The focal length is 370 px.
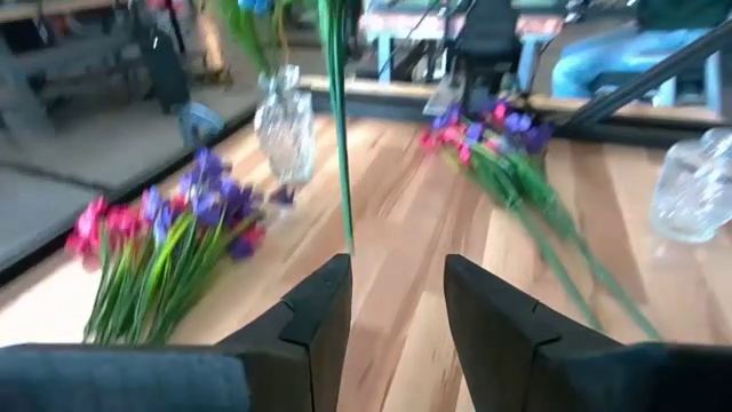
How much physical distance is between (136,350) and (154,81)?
352.6 cm

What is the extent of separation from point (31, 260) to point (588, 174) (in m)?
0.619

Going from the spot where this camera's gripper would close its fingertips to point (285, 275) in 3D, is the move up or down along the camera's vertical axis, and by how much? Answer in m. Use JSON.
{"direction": "down", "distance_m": 0.041}

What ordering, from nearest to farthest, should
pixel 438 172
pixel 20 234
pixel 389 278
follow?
1. pixel 389 278
2. pixel 438 172
3. pixel 20 234

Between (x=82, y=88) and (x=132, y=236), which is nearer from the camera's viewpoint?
(x=132, y=236)

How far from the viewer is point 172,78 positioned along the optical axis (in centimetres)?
299.0

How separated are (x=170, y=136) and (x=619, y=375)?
121.72 inches

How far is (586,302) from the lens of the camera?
11.82 inches

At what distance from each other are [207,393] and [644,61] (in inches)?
82.01

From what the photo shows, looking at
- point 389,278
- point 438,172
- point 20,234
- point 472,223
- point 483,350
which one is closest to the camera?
point 483,350

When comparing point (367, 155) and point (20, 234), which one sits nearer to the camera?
point (367, 155)

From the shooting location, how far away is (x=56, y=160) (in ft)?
7.995

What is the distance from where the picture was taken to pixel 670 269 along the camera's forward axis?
325mm

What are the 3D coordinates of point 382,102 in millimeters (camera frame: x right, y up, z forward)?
(25, 186, 647)

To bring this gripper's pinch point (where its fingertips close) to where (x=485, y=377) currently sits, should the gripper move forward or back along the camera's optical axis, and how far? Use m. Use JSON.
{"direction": "back", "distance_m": 0.032}

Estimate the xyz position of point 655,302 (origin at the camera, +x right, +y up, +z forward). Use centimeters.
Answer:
(23.3, -7.6, 29.6)

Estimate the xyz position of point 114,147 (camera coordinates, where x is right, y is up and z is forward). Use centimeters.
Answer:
(-179.3, 43.9, 259.7)

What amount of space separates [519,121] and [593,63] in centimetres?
156.9

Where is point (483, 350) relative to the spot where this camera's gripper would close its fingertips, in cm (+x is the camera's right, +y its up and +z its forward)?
(1.4, -1.1, -3.1)

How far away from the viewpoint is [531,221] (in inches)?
15.17

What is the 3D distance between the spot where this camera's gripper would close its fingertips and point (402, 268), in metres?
0.235

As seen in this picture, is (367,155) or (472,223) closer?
(472,223)

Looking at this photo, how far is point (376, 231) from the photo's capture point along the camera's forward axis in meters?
0.386

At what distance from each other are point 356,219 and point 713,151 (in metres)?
0.330

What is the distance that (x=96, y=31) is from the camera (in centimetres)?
299.2

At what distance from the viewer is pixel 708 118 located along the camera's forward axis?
0.522 metres

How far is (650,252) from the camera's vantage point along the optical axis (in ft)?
1.128
